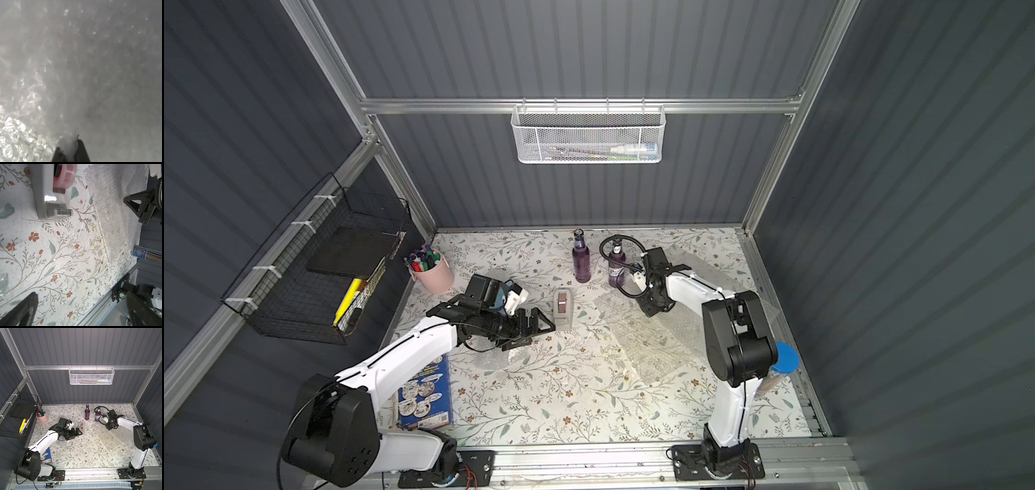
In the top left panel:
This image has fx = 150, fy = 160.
[request] Checking: how far is the point at (7,99) from my camera right now?
Options: 10.5 centimeters | 2.3 centimeters | 4.9 centimeters
[reply] 10.5 centimeters
[request] Are the camera and the point at (24,137) less than 6 centimeters apart?
Options: No | Yes
[reply] No
[request] does the camera sit more than 6 centimeters from the point at (47,154)
Options: No | Yes
[reply] Yes
[request] depth from camera for the point at (25,120)
Options: 19.5 centimeters | 60.8 centimeters | 11.0 centimeters | 34.4 centimeters
[reply] 11.0 centimeters
[request] Compute the depth of the point at (54,132) in camera coordinates.
Options: 11.5 centimeters | 24.3 centimeters | 51.1 centimeters | 107.5 centimeters
[reply] 11.5 centimeters
[request] Looking at this photo, what's the depth of the point at (137,123)?
Options: 12.7 centimeters | 26.3 centimeters
[reply] 12.7 centimeters
[request] Could you estimate how far the point at (132,57) is from the camera?
Options: 11.2 centimeters | 21.6 centimeters
[reply] 11.2 centimeters
